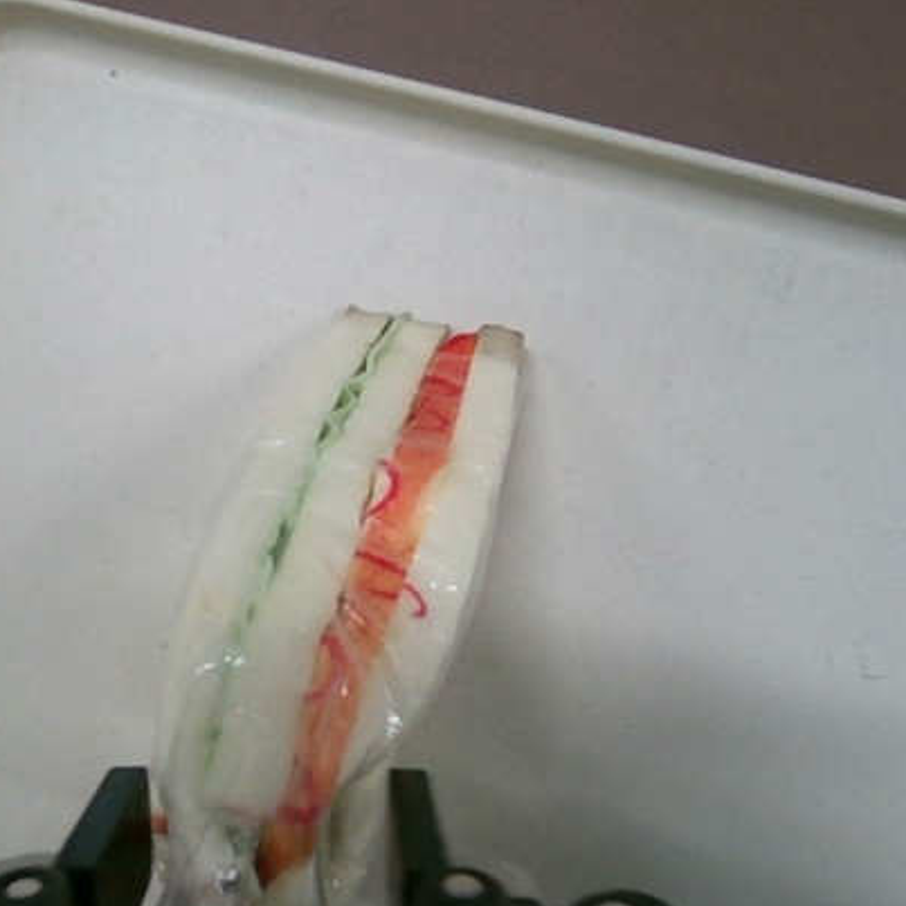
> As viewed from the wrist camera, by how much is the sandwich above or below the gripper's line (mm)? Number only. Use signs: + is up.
+44
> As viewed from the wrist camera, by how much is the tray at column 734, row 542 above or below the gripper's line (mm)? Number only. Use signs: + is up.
+40
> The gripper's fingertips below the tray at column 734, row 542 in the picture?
yes
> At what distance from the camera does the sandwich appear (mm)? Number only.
151
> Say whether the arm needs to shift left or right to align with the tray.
right
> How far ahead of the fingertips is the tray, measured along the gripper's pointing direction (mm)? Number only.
61
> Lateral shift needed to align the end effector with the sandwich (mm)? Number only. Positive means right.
+11
